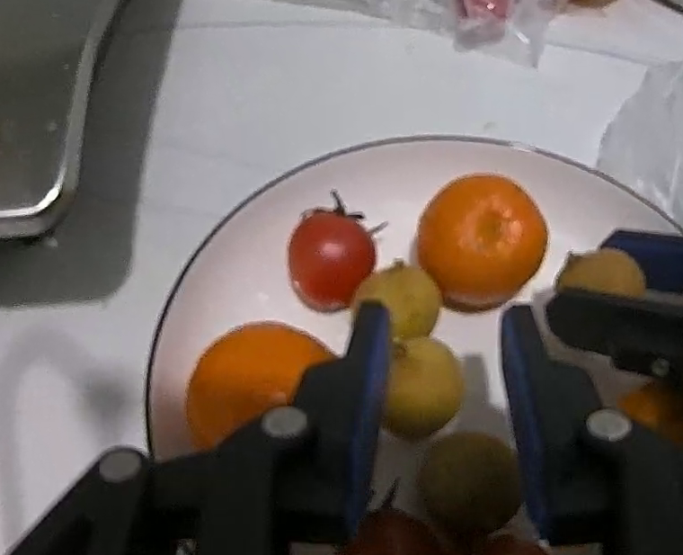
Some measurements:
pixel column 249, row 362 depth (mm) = 119
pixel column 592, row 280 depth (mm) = 141
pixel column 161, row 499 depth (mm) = 76
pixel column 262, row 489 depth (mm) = 72
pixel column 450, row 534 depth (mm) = 125
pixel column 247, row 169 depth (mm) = 226
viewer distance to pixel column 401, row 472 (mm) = 144
